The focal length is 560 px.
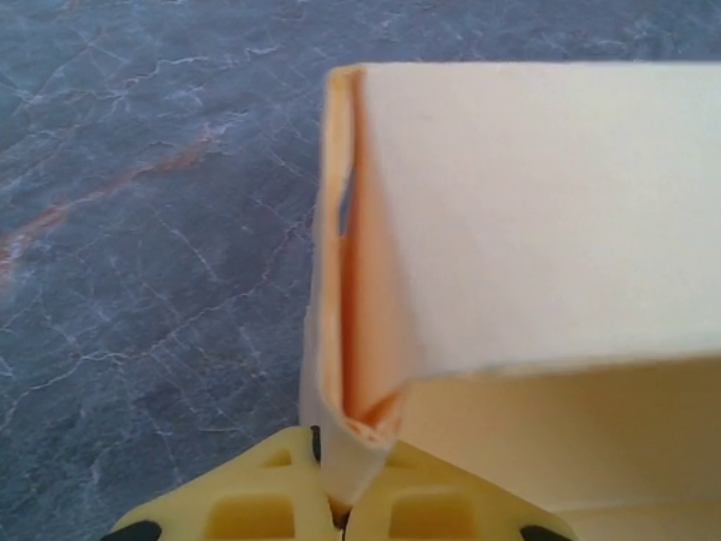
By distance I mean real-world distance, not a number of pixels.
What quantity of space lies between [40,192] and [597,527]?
0.588 ft

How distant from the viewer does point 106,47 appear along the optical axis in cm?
19.8

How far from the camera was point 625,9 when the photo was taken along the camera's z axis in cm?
30.6

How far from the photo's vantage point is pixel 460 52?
0.247 meters

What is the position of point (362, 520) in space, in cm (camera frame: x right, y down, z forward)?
(0.0, 2.9, 6.4)

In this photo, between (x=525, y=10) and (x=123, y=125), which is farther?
(x=525, y=10)

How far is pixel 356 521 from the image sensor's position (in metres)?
0.064

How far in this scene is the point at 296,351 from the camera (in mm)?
153

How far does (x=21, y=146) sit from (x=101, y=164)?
25mm

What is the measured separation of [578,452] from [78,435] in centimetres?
12.5

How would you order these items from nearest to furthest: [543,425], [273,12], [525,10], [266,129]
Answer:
[543,425] → [266,129] → [273,12] → [525,10]

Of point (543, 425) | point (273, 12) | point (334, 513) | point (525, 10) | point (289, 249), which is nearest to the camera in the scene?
point (334, 513)

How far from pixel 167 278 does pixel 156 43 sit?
105 mm

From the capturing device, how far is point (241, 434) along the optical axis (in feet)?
0.448

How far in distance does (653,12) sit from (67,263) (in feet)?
1.066

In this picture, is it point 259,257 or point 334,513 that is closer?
point 334,513

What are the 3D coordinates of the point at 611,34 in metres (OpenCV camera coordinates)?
(0.128, -0.121, 0.287)

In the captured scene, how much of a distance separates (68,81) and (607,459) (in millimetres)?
205

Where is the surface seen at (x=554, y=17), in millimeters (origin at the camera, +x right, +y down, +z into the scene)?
(98, -128, 283)

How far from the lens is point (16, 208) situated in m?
0.155

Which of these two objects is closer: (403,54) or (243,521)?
(243,521)

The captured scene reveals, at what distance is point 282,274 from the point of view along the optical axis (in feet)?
0.538

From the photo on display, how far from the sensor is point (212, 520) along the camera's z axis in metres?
0.066
